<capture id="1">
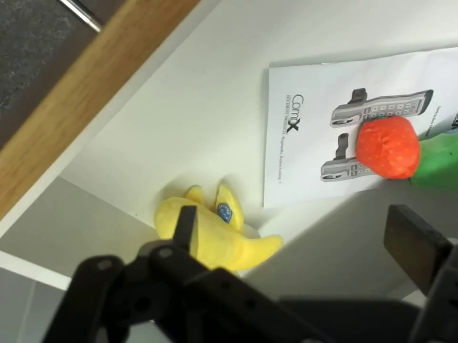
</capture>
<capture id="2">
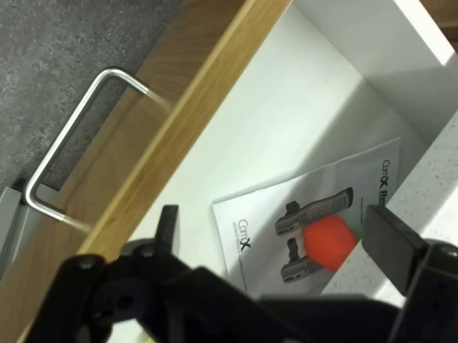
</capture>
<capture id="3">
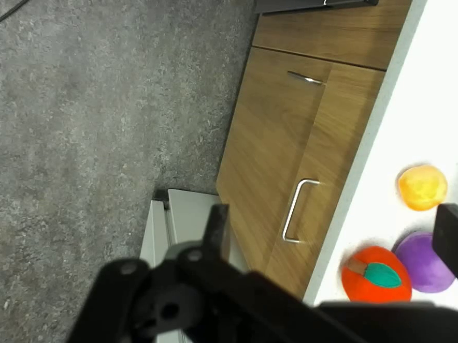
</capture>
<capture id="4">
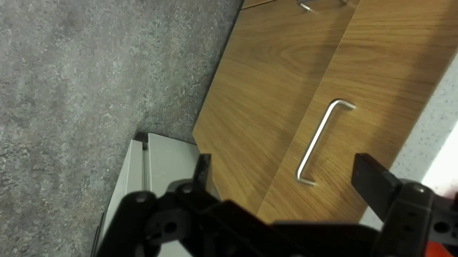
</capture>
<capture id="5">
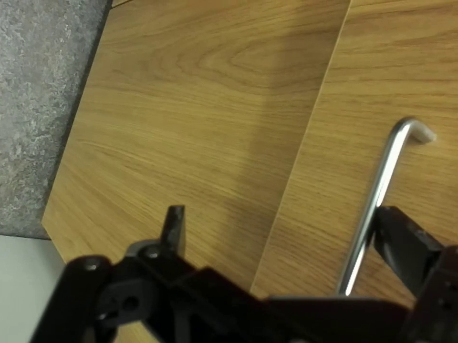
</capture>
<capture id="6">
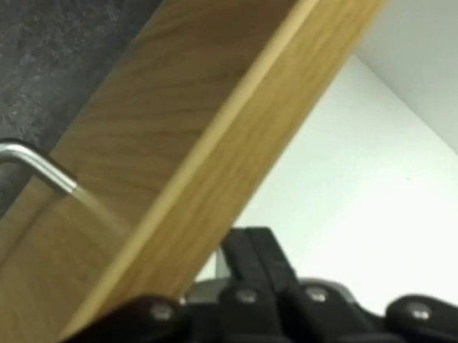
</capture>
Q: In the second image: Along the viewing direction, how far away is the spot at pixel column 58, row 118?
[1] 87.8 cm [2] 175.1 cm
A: [1]
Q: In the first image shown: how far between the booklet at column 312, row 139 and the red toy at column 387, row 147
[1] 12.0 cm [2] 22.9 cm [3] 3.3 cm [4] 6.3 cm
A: [4]
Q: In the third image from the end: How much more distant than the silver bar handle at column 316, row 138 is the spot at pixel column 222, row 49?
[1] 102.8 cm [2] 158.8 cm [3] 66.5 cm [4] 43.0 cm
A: [3]
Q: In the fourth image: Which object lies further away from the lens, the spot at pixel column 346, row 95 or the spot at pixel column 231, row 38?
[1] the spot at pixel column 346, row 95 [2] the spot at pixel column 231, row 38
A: [2]
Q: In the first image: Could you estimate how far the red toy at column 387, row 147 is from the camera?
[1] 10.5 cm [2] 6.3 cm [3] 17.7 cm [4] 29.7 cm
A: [4]
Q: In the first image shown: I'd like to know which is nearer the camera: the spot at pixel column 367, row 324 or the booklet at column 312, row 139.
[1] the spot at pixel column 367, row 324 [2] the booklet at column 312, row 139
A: [1]
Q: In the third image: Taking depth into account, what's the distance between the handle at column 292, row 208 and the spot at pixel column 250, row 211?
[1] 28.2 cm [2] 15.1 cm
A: [1]
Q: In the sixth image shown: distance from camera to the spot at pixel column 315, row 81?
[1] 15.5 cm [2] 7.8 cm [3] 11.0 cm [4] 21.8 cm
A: [1]
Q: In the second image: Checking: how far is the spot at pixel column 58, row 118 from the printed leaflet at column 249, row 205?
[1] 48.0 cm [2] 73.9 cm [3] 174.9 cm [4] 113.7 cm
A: [2]
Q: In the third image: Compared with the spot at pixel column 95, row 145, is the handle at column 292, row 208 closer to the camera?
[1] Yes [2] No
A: [1]
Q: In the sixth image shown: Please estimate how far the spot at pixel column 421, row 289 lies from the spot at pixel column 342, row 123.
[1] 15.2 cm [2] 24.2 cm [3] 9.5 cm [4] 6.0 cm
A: [3]
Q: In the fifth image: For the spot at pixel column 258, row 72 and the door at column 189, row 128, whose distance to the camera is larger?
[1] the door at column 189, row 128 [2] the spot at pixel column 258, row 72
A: [1]
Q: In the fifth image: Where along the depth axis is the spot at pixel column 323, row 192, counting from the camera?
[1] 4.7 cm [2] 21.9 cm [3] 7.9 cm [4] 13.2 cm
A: [2]
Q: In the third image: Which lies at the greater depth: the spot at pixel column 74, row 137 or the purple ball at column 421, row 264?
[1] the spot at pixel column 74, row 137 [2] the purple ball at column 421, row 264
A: [1]
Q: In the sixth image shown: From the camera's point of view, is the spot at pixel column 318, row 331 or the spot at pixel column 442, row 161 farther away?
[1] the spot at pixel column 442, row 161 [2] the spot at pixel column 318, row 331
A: [1]
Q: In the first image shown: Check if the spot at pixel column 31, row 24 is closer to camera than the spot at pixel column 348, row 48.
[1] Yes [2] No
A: [2]
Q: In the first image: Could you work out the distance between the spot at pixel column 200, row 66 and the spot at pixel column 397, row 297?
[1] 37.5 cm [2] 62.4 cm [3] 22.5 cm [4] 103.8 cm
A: [3]
